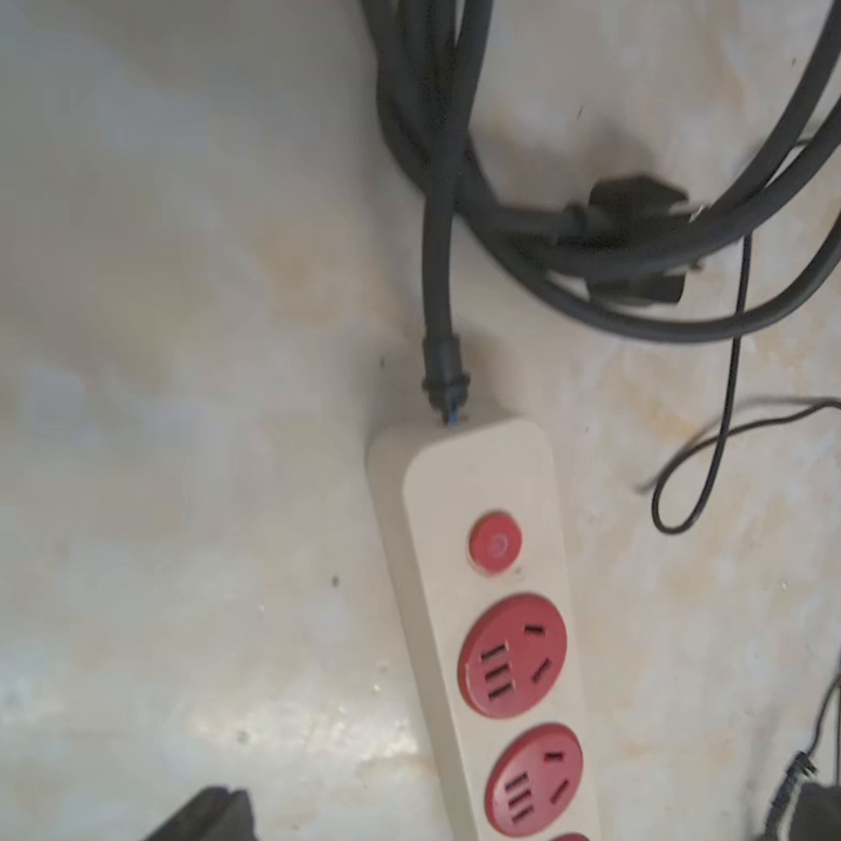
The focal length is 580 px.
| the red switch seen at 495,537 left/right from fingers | Left: 0.2 cm |
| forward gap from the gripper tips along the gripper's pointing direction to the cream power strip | 7.1 cm |
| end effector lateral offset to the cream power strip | Left: 1.0 cm |
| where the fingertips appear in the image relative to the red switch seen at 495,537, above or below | Below |
